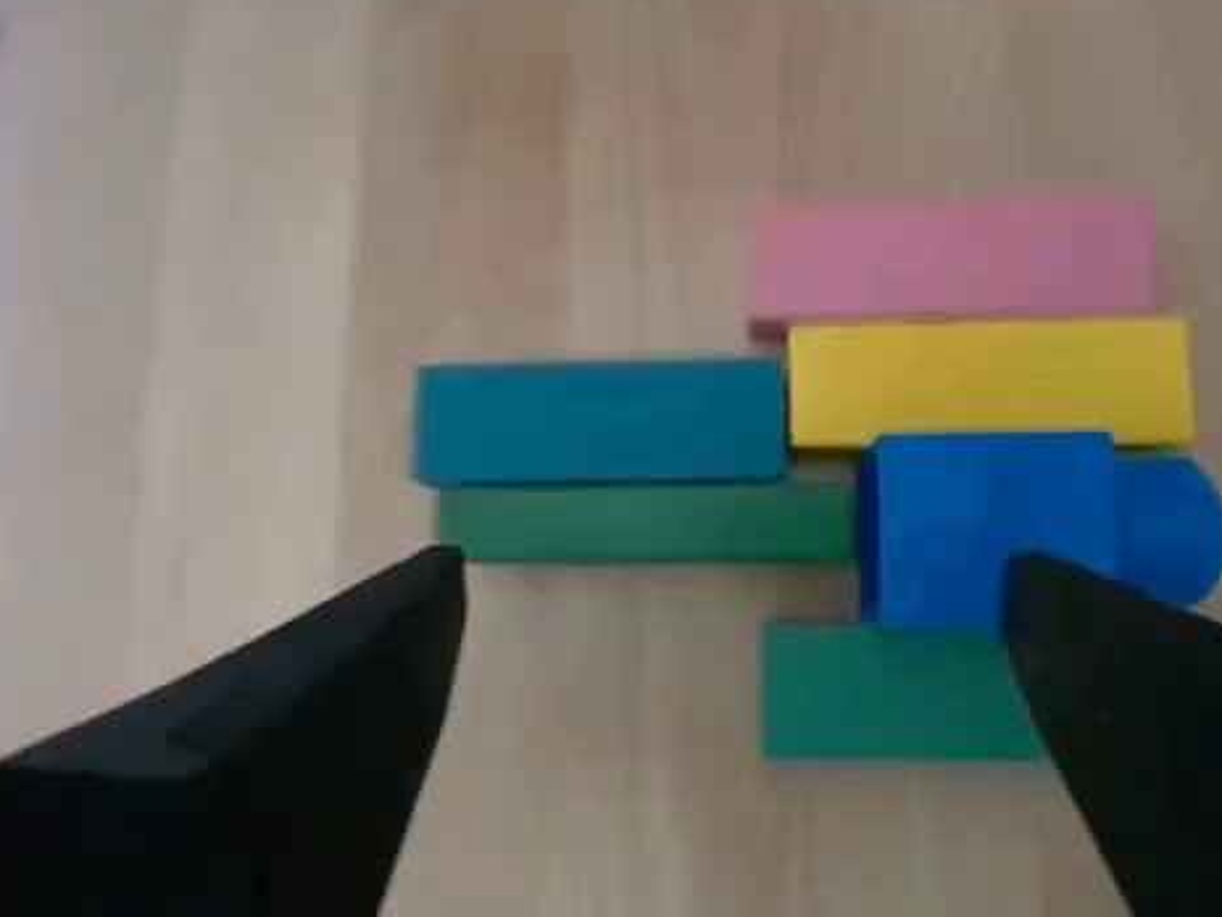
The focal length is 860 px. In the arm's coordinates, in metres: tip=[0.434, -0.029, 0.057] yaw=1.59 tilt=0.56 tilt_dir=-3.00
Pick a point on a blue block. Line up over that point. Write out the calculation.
Blue block: at (601, 420)
Spot straight below the gripper: (734, 610)
Gap right in the image ≈ -0.024 m
Gap up in the image ≈ 0.034 m
Image right, in the arm's axes = (cos(yaw), sin(yaw)) = (cos(1.59), sin(1.59)) = (-0.019, 1.000)
Image up, in the arm's axes = (-sin(yaw), cos(yaw)) = (-1.000, -0.019)
Move = gap right · image right + gap up · image up = -0.024 · (-0.019, 1.000) + 0.034 · (-1.000, -0.019) = (-0.034, -0.025) m
New position = tip + move = (0.434, -0.029) + (-0.034, -0.025) = (0.400, -0.054) m
Length of the move = √((-0.034)² + (-0.025)²) = 0.042 m
Lined up to begin with (within 0.02 m)? 0.042 ≥ 0.02, so no
